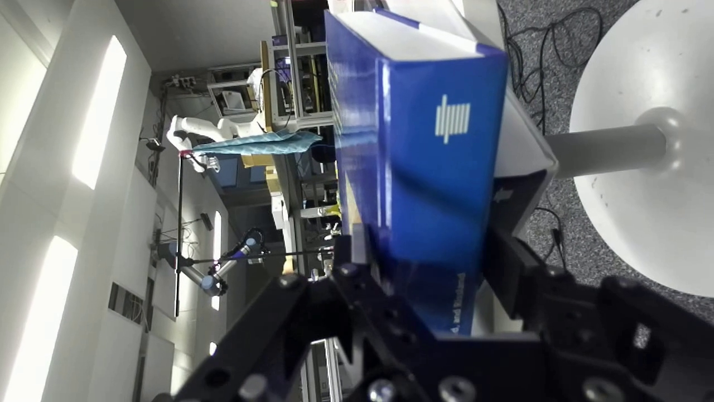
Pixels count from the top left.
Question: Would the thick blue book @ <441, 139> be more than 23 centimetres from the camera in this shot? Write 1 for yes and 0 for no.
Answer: 0

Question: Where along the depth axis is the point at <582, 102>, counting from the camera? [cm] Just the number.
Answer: 101.2

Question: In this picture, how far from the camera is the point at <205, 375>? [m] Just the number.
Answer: 0.082

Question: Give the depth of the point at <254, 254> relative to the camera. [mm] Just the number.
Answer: 3912

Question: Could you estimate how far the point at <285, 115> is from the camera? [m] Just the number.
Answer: 2.757

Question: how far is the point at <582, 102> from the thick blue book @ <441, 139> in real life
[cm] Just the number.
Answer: 110.4

